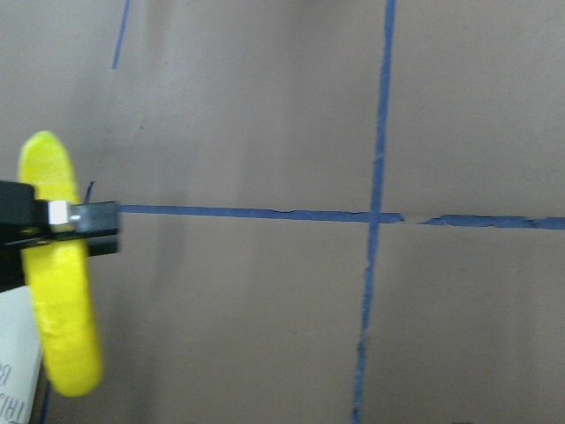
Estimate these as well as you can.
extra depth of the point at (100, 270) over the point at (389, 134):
0.127 m
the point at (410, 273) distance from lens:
0.366 m
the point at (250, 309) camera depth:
0.425 m
